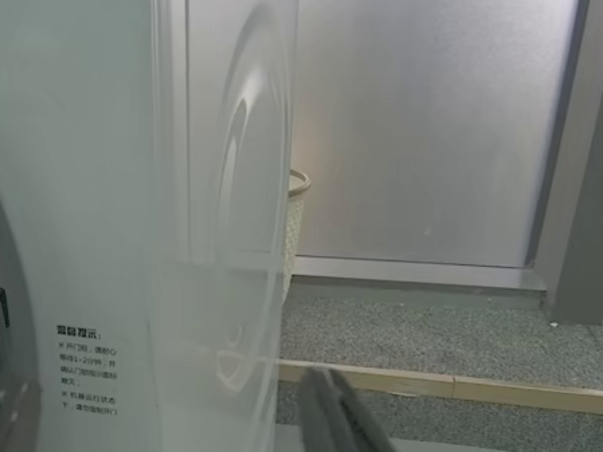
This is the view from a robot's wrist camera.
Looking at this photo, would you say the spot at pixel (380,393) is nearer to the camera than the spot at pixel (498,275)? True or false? true
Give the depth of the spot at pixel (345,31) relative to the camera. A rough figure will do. roughly 1.2 m
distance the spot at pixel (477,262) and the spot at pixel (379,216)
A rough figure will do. roughly 0.2 m
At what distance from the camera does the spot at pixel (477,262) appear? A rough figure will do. roughly 1.4 m
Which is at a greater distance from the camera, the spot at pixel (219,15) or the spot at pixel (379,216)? the spot at pixel (379,216)
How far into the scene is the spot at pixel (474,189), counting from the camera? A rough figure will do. roughly 1.3 m
